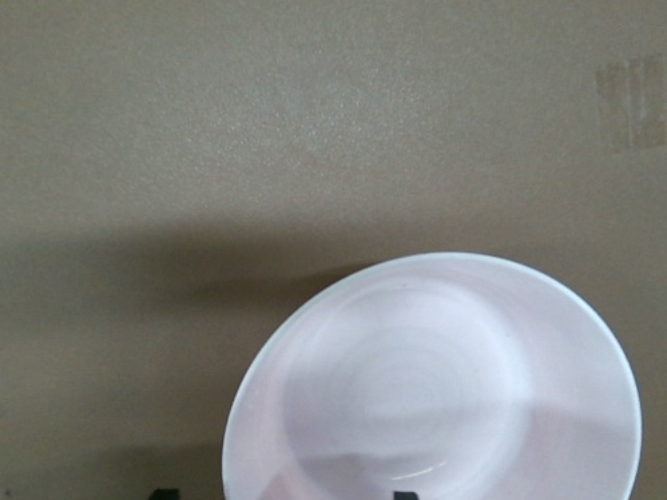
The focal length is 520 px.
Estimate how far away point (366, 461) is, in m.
0.189
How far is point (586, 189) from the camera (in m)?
0.169
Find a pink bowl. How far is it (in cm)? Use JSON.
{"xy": [433, 432], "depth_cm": 18.9}
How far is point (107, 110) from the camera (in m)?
0.153
